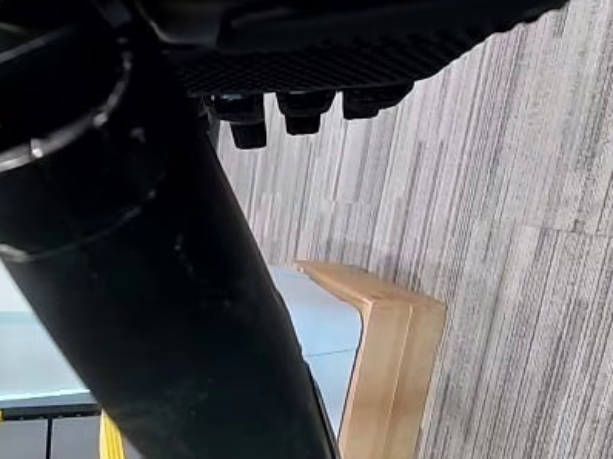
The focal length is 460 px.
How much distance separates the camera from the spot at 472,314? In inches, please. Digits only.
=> 35.8
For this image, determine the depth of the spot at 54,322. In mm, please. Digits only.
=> 63
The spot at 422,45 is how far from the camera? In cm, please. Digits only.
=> 6.8
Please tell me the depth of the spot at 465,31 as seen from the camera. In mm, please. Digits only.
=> 66
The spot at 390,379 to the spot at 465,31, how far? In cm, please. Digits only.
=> 94.7
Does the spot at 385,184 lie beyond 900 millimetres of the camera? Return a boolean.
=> true
